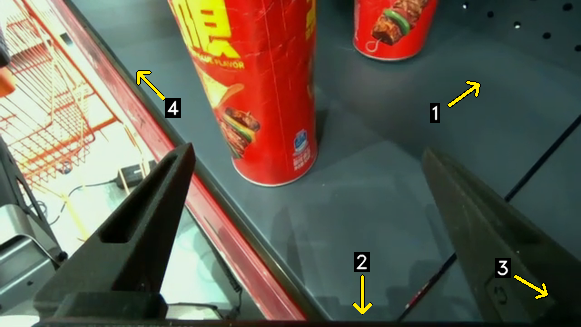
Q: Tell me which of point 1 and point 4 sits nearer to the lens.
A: Point 1
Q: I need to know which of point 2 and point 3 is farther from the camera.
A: Point 2
